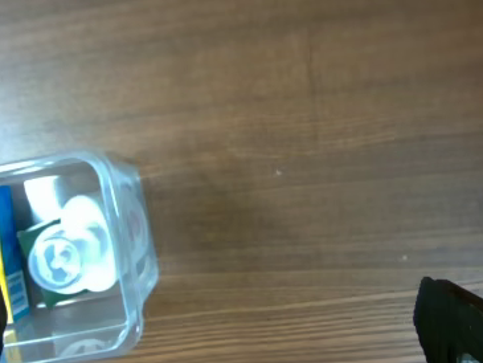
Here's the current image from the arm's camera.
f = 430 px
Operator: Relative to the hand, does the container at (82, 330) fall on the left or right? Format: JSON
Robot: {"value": "left"}
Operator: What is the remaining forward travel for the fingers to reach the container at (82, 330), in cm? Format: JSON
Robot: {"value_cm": 19.1}
